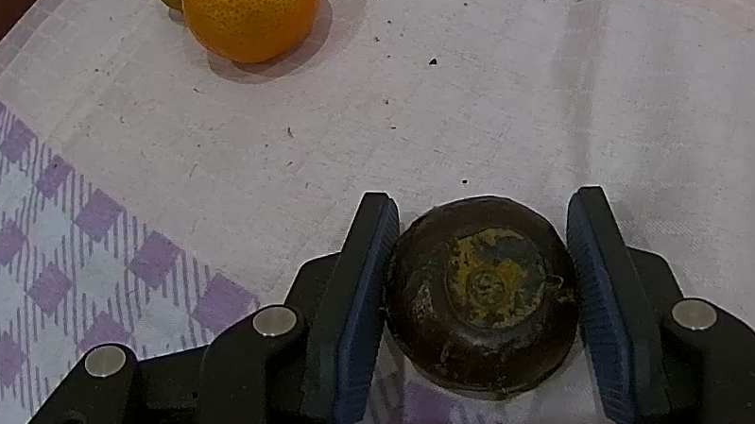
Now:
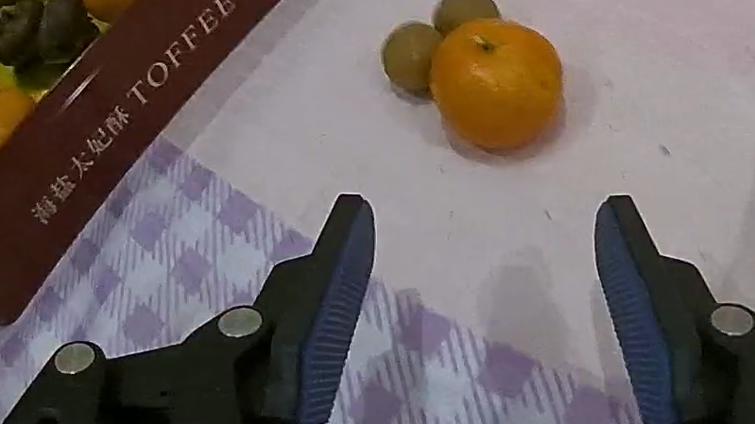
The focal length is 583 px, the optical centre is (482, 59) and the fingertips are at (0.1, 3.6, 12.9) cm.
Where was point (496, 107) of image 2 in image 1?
[229, 12]
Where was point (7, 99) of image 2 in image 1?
out of view
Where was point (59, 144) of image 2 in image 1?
out of view
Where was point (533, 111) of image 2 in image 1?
[272, 17]
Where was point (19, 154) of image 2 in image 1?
out of view
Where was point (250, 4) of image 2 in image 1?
out of view
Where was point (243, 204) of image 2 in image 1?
[22, 134]
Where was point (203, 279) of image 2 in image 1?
out of view
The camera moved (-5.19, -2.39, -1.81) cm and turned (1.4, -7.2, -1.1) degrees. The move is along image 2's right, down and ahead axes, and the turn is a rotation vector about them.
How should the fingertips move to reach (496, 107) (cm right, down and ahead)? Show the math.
Same point in image 1: (229, 12)
Lens distortion: too large to triangulate
Depth ~ 17.1 cm
Right of the camera = (x - centre x) * depth / focal length = (496 - 482) * 17.1 / 583 = 0.4 cm
Down from the camera = (y - centre y) * depth / focal length = (107 - 59) * 17.1 / 583 = 1.4 cm
Offset = (right, down, depth) - fingertips = (0.4, 1.4, 17.1) - (0.1, 3.6, 12.9) = (0.3, -2.2, 4.2) cm
Would the fingertips close on that exact spot? no
